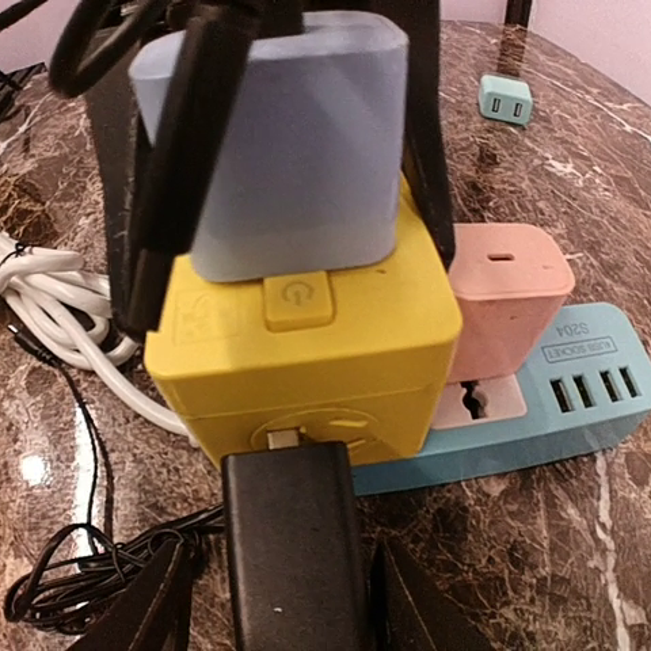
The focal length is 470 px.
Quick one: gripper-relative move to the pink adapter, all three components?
Right 5.9 centimetres, then up 5.1 centimetres, then forward 4.2 centimetres.
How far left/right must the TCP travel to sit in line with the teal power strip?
Right 10.5 centimetres.
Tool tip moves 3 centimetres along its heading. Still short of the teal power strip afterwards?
Yes.
